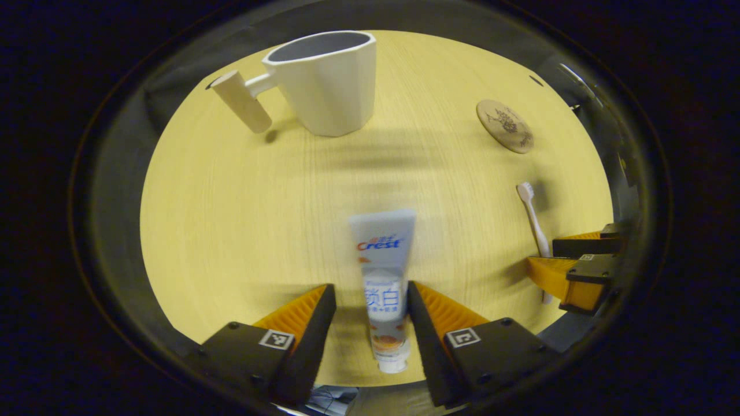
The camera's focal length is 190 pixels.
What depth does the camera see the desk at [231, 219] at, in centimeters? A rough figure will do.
About 15 cm.

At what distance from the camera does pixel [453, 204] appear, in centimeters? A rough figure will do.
It's roughly 15 cm from the lens.

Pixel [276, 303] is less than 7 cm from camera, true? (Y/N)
N

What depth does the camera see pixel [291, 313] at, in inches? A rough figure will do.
Roughly 4 in.

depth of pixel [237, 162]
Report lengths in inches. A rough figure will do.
6 in or so.

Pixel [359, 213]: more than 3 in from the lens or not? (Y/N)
Y

